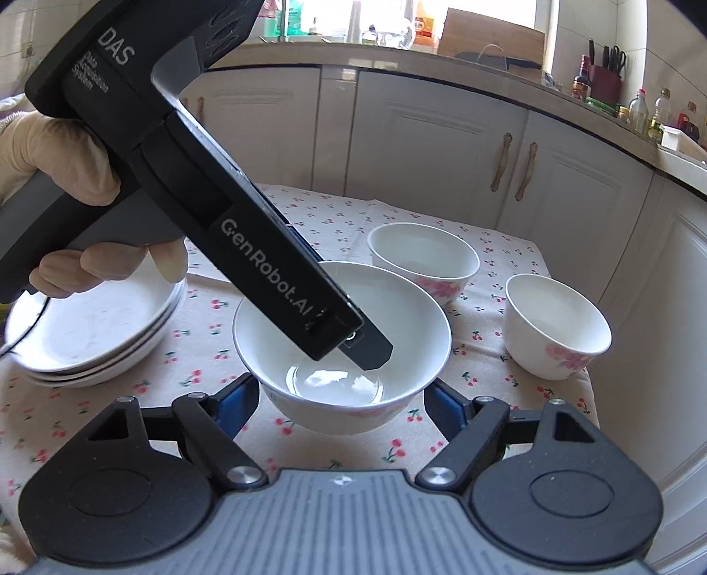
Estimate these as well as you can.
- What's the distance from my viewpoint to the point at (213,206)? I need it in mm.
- Roughly 74 mm from the viewpoint.
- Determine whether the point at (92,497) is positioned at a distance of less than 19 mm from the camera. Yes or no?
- no
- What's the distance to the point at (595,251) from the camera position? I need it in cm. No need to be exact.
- Roughly 66 cm.
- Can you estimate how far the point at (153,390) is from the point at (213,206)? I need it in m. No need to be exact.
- Close to 0.19 m.
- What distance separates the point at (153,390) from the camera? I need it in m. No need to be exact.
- Maybe 0.21 m.
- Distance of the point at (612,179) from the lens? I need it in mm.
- The camera is 545 mm from the point at (612,179).
